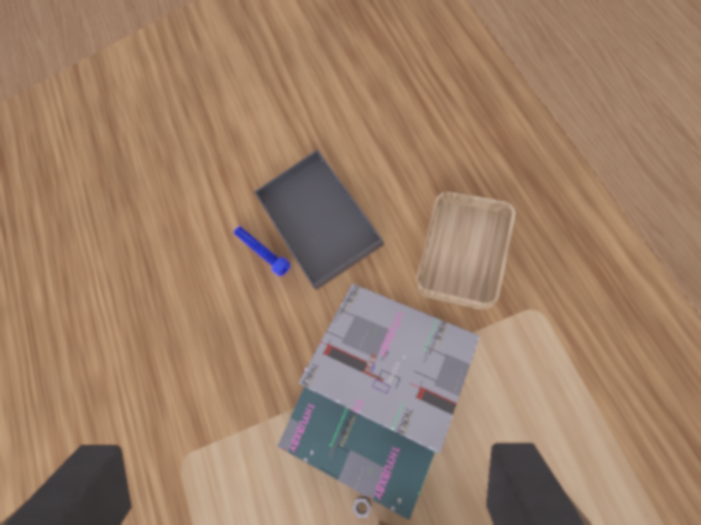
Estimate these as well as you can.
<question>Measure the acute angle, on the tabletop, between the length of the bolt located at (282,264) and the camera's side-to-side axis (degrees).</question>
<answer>40 deg</answer>
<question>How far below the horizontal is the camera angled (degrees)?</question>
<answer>72 deg</answer>
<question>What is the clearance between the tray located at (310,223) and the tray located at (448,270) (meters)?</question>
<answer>0.028 m</answer>
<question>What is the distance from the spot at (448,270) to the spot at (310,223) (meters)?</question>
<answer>0.104 m</answer>
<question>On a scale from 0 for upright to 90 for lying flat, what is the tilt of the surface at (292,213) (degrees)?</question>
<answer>90 deg</answer>
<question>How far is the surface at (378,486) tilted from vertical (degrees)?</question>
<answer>90 deg</answer>
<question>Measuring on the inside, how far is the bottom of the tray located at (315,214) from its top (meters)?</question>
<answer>0.009 m</answer>
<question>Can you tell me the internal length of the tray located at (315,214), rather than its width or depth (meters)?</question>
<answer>0.085 m</answer>
